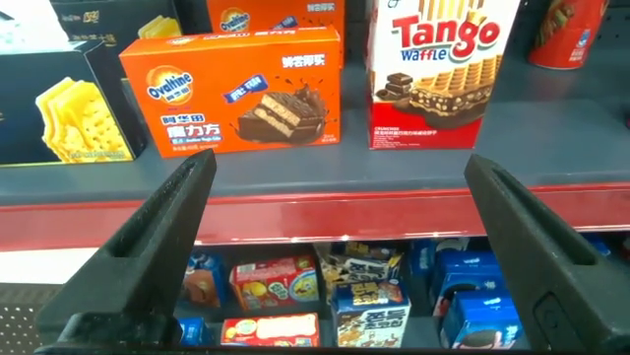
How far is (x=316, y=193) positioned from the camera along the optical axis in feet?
0.886

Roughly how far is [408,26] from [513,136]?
16.9 centimetres

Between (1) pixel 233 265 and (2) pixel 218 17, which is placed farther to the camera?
(1) pixel 233 265

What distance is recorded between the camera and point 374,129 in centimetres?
29.4

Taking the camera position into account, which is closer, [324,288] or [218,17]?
[218,17]

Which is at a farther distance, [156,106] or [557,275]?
[156,106]

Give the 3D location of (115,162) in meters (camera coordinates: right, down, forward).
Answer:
(-0.198, -0.020, 0.319)

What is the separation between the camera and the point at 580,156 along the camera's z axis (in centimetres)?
29.0

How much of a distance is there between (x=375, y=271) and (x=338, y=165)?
306 mm

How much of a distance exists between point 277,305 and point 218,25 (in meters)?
0.499

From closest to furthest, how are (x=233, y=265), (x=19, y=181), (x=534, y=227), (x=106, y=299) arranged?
1. (x=106, y=299)
2. (x=534, y=227)
3. (x=19, y=181)
4. (x=233, y=265)

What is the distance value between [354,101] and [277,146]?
12.4 centimetres

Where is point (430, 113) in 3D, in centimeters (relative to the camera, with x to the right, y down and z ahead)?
(9.9, -5.9, 28.0)

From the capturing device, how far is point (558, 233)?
0.288 ft

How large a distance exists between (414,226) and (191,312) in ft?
1.743

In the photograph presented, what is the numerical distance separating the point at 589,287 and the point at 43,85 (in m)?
0.365

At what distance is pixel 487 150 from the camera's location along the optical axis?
0.302 meters

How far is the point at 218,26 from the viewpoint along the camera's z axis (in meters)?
0.420

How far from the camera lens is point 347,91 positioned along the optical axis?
0.405 meters

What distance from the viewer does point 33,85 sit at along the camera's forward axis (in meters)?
0.269

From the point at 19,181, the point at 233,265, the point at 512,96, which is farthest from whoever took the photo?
the point at 233,265

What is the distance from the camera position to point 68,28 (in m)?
0.427

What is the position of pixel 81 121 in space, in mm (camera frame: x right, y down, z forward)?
(-212, -55, 290)
